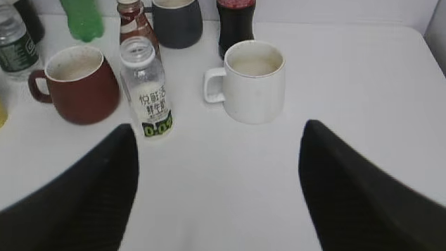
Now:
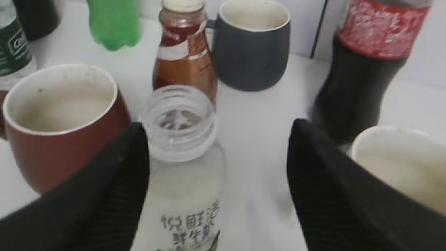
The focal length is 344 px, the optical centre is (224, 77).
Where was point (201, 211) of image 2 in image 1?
[156, 90]
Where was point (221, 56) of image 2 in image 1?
[160, 28]
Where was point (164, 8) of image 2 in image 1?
[119, 3]
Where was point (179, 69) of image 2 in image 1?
[133, 36]
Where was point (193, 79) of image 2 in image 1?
hidden
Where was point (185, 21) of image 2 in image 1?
[131, 8]
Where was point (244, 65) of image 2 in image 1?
[175, 31]
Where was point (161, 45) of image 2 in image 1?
[121, 25]
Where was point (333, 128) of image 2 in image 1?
hidden
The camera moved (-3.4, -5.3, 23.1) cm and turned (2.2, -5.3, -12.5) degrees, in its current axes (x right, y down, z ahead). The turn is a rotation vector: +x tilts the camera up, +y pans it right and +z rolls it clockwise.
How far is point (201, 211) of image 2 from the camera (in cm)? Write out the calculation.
In image 1: (156, 90)
Lens distortion: small
With the camera's turn undone = (156, 90) rotated by (-2.2, 5.3, 12.5) degrees = (186, 91)
Disparity in y = 91 - 211 = -120 px
Pixels from centre = 91 - 77 = 14 px
Depth = (focal length * move down - pixels from centre * move ahead) / disparity = (344 * (-5.3) - 14 * 23.1) / (-120) = (-1823.2 - 323.4) / (-120) = -2146.6 / (-120) = 17.9 cm
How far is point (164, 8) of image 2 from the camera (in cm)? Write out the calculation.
In image 1: (119, 3)
Lens distortion: small
With the camera's turn undone = (119, 3) rotated by (-2.2, 5.3, 12.5) degrees = (170, 1)
Disparity in y = 1 - 8 = -7 px, too small to triangulate
Estimated depth ~ 24.7 cm
